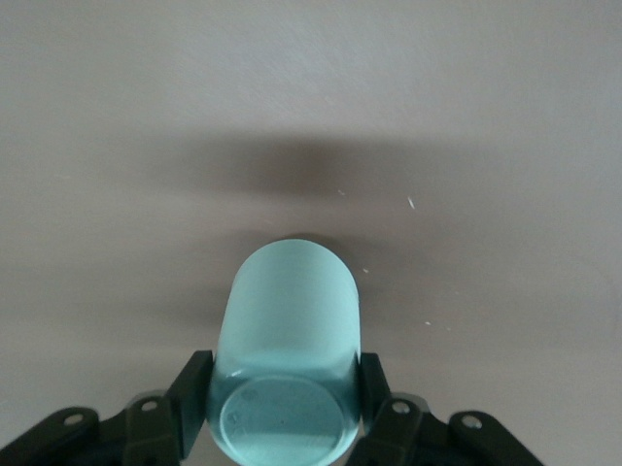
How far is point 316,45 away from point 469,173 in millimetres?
109

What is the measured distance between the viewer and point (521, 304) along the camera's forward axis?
0.784ft

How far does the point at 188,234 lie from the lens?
0.224m

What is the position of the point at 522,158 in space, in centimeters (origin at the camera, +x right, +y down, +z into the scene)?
(11.8, -4.3, 21.0)

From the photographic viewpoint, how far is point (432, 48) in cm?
19.3

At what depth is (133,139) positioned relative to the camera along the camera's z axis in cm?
20.7

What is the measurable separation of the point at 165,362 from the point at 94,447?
15.8 cm

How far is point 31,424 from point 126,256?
0.517 ft

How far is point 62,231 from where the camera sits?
22.3 centimetres

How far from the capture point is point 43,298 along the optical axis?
237 mm

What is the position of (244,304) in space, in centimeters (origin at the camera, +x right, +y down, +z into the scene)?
(-3.0, 3.0, 16.3)

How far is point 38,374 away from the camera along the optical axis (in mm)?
255

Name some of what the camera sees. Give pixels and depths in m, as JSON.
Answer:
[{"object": "cup", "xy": [289, 320], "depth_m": 0.145}]

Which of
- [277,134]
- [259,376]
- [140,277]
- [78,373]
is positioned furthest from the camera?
[78,373]

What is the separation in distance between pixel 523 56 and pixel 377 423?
0.635 ft

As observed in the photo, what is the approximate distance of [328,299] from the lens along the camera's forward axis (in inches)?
6.54

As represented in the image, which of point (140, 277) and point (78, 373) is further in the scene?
point (78, 373)

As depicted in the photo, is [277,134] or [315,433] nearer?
[315,433]
